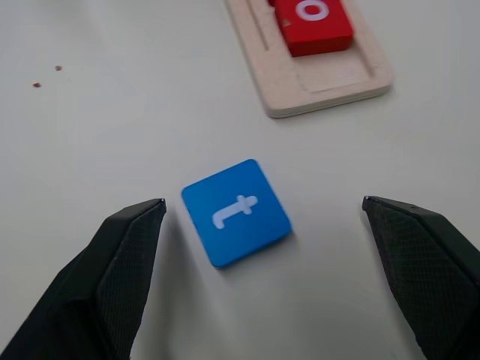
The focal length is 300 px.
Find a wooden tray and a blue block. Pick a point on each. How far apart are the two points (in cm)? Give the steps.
Wooden tray: at (295, 85), depth ≈ 13.9 cm
Blue block: at (238, 217), depth ≈ 10.8 cm
Difference across the image ≈ 6.4 cm
Depth difference = 13.9 − 10.8 = 3.1 cm
Distance = √(difference across the image² + depth difference²) = √(6.4² + 3.1²) = 7.1 cm
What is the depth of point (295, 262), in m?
0.112
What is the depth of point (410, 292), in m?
0.076
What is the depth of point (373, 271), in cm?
11.0
